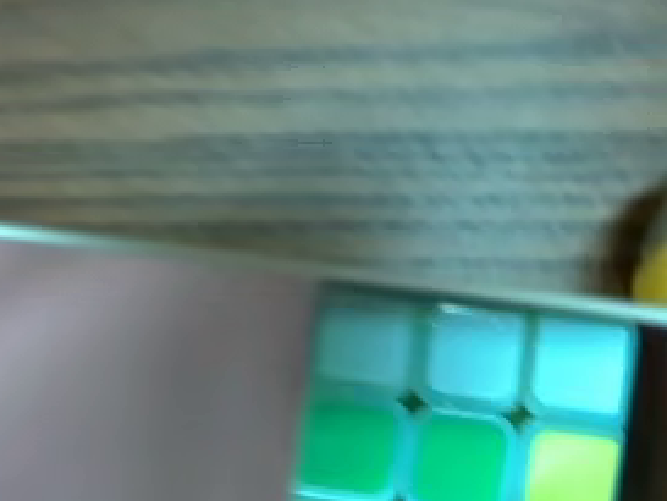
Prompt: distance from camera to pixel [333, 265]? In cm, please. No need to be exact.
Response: It's roughly 19 centimeters from the lens.

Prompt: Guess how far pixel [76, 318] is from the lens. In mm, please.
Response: I'd say 193 millimeters.

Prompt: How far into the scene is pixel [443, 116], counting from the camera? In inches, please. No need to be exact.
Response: I'd estimate 8 inches.

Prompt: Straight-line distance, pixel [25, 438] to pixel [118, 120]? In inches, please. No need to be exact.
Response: 3 inches or so.

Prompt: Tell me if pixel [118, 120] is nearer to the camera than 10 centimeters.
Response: No

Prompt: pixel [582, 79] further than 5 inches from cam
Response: Yes

